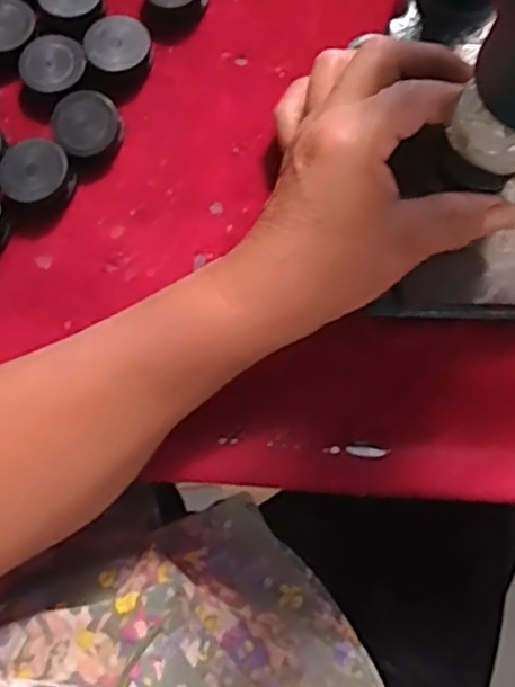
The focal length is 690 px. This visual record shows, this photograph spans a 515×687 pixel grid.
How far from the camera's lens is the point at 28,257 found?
1.148 ft

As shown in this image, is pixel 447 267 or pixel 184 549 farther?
pixel 184 549

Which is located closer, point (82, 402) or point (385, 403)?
point (82, 402)

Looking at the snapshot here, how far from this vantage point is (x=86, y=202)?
352 millimetres

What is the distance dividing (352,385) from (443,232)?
92mm

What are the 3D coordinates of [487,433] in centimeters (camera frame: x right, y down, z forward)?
(11.1, 4.0, 34.0)

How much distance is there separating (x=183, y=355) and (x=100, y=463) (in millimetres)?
56

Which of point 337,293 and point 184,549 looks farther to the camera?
point 184,549

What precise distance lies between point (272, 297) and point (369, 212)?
0.051 metres

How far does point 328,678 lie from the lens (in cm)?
43.2

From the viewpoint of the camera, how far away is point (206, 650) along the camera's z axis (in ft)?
1.255

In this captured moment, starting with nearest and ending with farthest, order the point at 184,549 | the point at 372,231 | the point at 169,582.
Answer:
the point at 372,231 → the point at 169,582 → the point at 184,549

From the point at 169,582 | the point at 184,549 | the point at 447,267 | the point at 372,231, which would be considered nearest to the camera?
the point at 372,231

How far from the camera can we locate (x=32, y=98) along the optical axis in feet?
1.163

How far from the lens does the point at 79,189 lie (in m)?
0.351

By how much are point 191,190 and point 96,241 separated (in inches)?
2.13

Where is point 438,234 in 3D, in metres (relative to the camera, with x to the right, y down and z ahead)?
(0.076, -0.047, 0.283)

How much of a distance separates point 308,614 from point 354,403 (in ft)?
0.643

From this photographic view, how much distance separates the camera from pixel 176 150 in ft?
1.153

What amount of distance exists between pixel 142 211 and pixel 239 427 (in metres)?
0.118

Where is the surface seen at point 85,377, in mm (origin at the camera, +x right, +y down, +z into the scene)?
(-67, 11, 283)

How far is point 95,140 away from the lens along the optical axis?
0.336 metres

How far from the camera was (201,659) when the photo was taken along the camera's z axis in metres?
0.377
